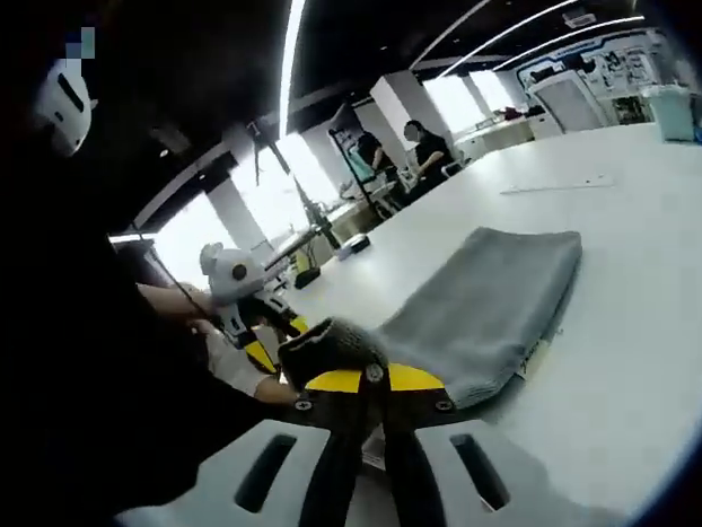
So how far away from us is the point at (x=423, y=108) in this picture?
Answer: 366 cm.
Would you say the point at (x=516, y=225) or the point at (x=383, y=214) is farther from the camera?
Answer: The point at (x=383, y=214).
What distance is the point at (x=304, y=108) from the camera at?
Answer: 374 cm.
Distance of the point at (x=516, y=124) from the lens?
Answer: 208 cm.
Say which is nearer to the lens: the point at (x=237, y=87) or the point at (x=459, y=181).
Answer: The point at (x=459, y=181).
